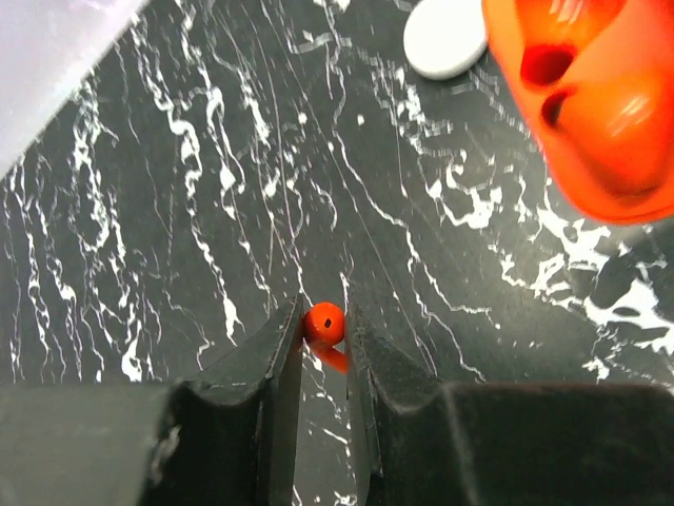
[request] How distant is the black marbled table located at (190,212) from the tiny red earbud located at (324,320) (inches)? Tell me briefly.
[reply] ~9.8 inches
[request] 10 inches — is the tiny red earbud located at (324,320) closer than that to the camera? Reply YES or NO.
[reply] YES
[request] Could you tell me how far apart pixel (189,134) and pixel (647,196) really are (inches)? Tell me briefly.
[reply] The distance is about 14.4 inches.
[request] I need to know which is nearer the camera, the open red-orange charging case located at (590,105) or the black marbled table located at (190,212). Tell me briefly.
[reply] The nearer one is the open red-orange charging case.
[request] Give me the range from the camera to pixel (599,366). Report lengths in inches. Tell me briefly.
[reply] Approximately 7.4 inches.
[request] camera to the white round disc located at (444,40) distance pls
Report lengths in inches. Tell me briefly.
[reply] Around 9.1 inches.
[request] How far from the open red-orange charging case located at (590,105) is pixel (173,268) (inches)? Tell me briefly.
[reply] Just about 13.5 inches.
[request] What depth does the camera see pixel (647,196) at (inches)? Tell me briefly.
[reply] It's about 2.2 inches away.
